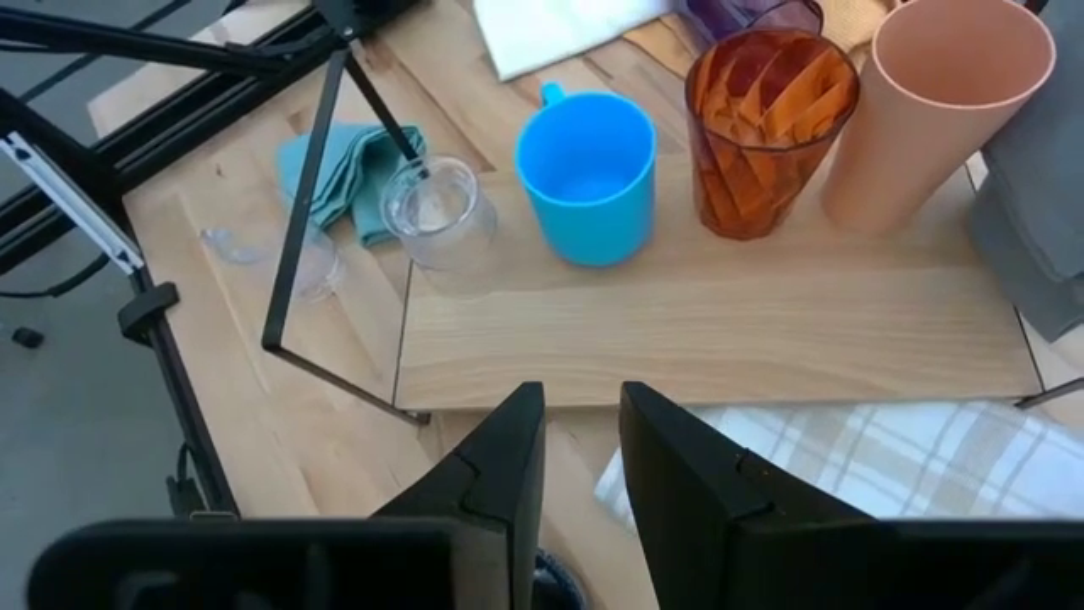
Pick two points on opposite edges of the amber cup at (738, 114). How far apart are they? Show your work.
Actual size ≈ 8.7 cm
Opposite edges: (686, 81), (817, 166)
Size in pixels = √((817 - 686)² + (166 - 81)²) = 156 px
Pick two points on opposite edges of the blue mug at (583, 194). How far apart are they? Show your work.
Actual size ≈ 11.0 cm
Opposite edges: (581, 263), (588, 92)
Size in pixels = √((588 - 581)² + (263 - 92)²) = 171 px
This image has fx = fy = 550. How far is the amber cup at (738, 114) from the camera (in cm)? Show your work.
Depth = focal length × actual size / size in pixels = 550 × 8.7 / 156 = 30.7 cm
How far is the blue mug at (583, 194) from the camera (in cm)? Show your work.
Depth = focal length × actual size / size in pixels = 550 × 11.0 / 171 = 35.4 cm
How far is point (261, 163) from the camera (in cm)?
57.7
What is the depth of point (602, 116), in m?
0.359
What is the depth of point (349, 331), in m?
0.474
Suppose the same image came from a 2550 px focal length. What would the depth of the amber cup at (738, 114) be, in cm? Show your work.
Depth = focal length × actual size / size in pixels = 2550 × 8.7 / 156 = 142.2 cm
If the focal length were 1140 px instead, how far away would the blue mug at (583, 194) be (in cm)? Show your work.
Depth = focal length × actual size / size in pixels = 1140 × 11.0 / 171 = 73.3 cm
